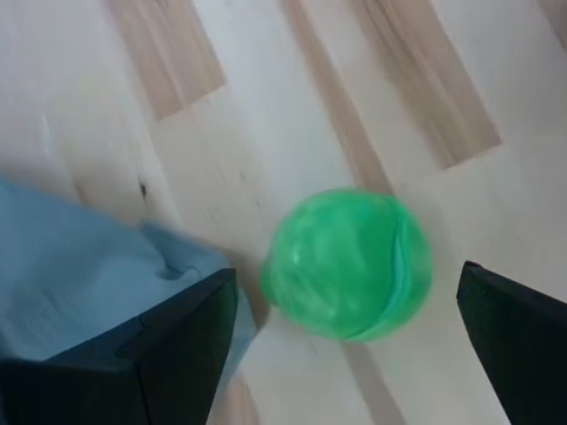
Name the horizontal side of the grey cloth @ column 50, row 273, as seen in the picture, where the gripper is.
right
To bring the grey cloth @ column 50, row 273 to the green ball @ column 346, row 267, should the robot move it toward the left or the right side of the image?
right
